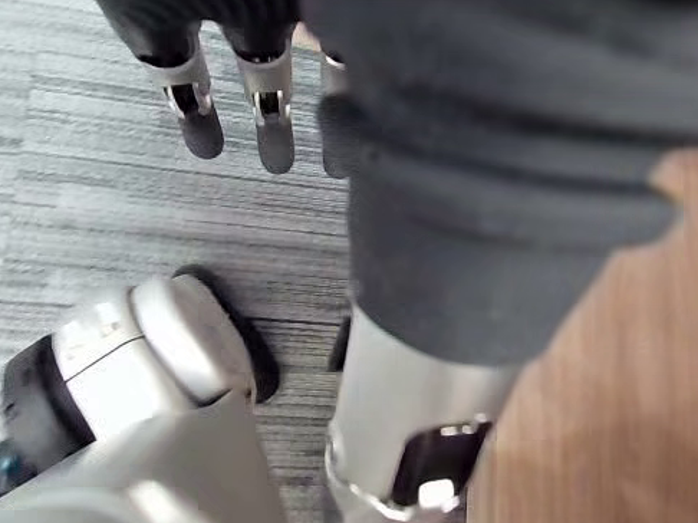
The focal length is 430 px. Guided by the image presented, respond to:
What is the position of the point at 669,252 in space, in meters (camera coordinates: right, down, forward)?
(0.430, -0.014, 0.610)

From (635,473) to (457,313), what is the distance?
686 mm

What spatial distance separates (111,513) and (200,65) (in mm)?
150

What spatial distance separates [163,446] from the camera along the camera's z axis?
0.194 metres

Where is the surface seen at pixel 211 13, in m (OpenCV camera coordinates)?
(-0.023, -0.042, 0.071)

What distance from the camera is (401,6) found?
1.70 inches

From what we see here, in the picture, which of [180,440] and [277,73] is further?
[180,440]

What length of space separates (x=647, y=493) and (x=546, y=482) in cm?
13.7

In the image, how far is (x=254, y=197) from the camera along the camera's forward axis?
0.568 meters

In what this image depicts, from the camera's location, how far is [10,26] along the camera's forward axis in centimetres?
51.7

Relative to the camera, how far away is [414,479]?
62 millimetres

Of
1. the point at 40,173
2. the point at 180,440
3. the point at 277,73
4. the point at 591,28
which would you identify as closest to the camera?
the point at 591,28

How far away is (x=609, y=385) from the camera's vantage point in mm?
581

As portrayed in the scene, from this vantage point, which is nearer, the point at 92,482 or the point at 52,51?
the point at 92,482

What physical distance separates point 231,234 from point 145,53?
453 millimetres

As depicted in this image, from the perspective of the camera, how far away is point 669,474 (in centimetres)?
58.7

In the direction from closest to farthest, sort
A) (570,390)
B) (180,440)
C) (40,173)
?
(180,440) < (40,173) < (570,390)

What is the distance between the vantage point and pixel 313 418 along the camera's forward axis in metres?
0.564

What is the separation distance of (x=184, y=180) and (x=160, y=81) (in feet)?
1.443

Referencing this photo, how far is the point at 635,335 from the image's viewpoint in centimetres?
59.2

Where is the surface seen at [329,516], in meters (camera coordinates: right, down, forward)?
(-0.004, 0.047, 0.081)

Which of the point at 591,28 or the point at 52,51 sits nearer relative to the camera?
the point at 591,28

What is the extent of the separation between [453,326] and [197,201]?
0.550 meters
